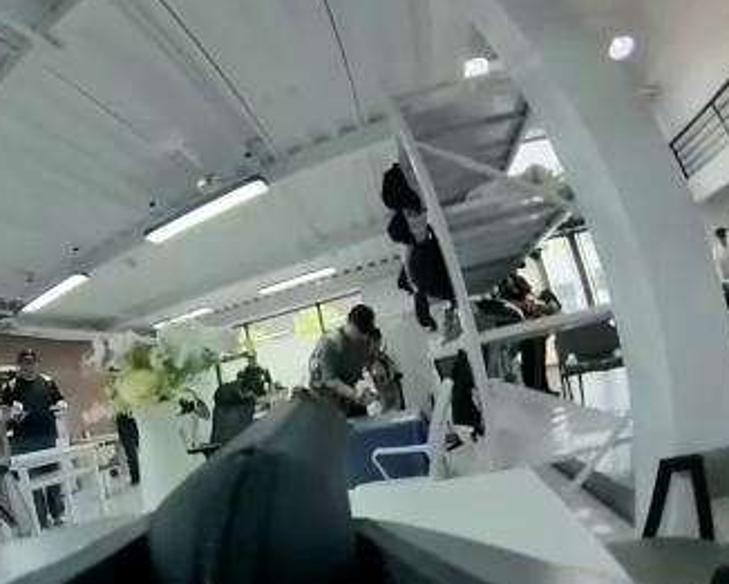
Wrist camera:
The z-distance from the camera to point (370, 112) is 2.75 m.
In camera coordinates, point (280, 139) has a depth of 2.69 m.
From where the picture was taken, point (16, 213) is about 1.95 m away.
The z-distance from the camera to point (280, 184) is 3.08 m.
Point (112, 238) lies at roughly 2.95 m from the camera.
Point (363, 119) sits 2.80 m from the camera.
